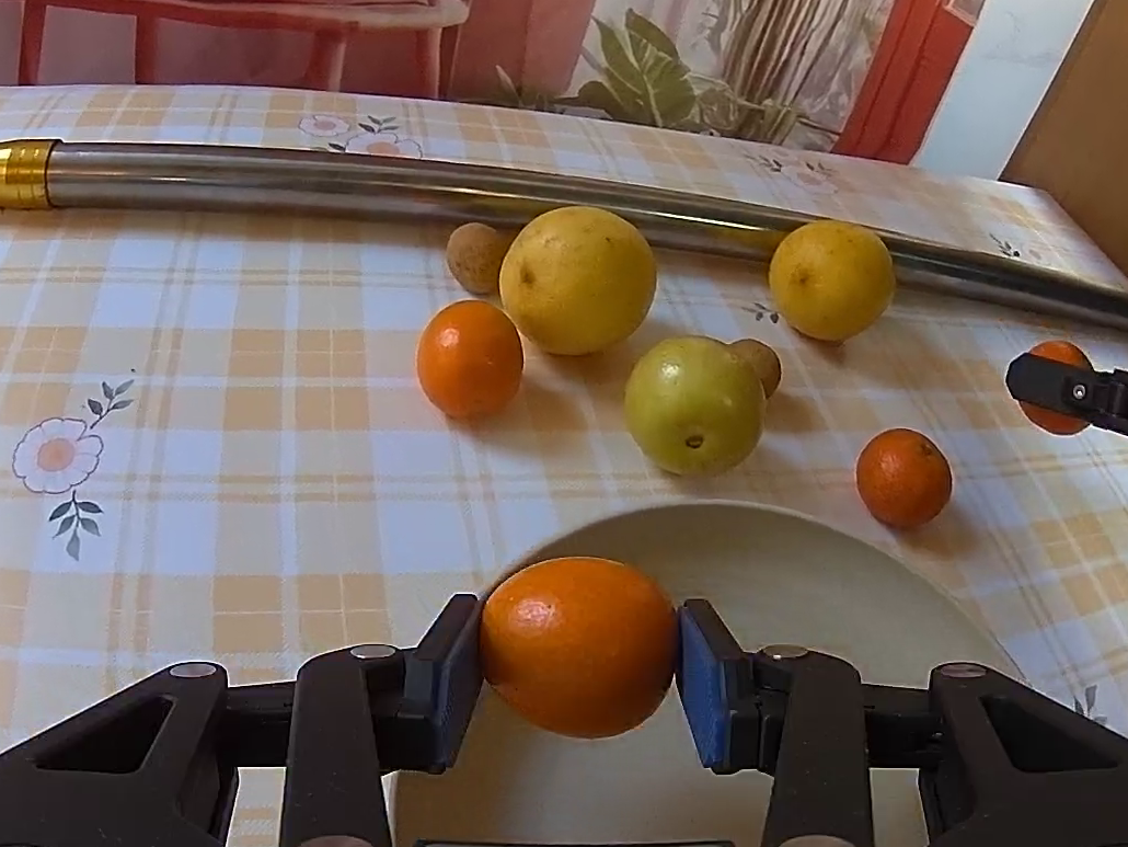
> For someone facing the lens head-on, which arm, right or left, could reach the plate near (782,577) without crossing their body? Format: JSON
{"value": "left"}
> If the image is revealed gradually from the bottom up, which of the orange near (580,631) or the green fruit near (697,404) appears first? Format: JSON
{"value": "the orange"}
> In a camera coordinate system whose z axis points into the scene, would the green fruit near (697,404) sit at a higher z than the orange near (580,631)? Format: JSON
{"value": "yes"}
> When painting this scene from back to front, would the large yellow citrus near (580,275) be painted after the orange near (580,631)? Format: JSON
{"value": "no"}
